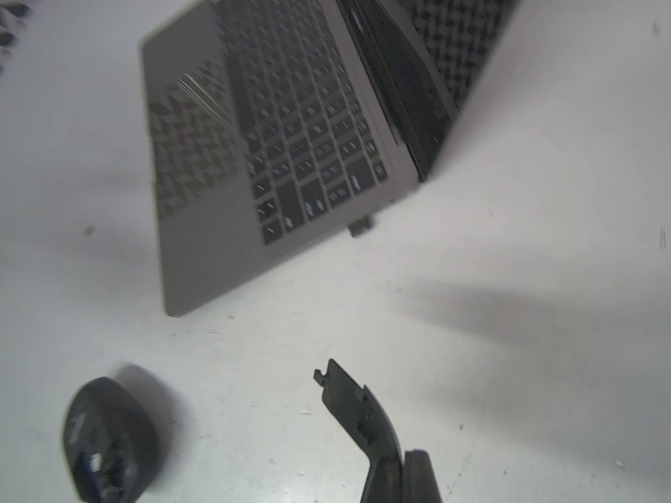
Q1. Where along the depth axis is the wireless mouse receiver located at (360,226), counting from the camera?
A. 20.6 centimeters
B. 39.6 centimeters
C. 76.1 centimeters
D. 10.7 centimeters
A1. A

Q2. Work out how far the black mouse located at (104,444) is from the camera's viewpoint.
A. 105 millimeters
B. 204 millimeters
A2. B

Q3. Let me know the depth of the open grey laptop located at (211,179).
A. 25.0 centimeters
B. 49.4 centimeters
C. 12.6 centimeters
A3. A

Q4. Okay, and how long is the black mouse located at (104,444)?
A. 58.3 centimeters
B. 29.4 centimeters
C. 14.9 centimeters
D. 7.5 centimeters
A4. D

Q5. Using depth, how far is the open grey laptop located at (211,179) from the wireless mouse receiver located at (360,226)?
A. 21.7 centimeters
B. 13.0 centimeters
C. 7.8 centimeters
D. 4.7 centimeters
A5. B

